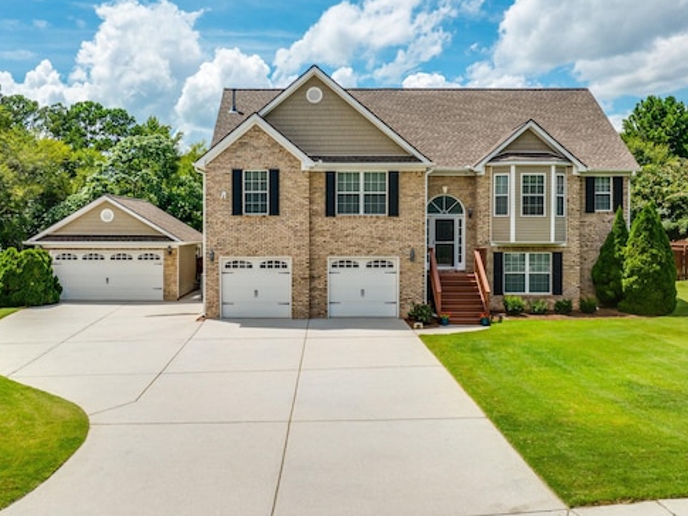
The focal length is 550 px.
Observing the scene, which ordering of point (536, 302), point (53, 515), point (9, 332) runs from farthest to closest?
point (536, 302)
point (9, 332)
point (53, 515)

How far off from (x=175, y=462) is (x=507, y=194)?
50.6ft

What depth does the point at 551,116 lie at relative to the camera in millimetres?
22907

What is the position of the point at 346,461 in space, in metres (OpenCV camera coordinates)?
(0.04, 2.82, 7.73)

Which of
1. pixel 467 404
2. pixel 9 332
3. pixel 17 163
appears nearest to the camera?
pixel 467 404

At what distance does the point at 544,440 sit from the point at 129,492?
579 cm

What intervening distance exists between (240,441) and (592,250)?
55.8 ft

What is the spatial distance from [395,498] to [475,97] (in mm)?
20564

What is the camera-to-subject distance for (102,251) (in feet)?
74.7

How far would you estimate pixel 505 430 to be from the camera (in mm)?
8776

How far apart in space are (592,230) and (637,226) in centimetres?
176

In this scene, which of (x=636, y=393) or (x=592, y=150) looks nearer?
(x=636, y=393)

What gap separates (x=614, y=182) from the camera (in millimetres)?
20679

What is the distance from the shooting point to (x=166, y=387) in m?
11.3

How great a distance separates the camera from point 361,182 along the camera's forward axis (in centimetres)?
1900

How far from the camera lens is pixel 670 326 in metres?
16.9

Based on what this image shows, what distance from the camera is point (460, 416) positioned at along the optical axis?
31.3 feet

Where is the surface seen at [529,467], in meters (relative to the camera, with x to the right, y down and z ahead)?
(2.49, 2.79, 7.45)

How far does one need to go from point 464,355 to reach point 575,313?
26.2 ft

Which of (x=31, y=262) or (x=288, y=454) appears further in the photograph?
(x=31, y=262)

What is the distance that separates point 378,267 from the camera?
19.2m

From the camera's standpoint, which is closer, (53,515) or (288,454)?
(53,515)

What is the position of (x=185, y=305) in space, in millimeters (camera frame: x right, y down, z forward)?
(-6271, 1864, 21784)
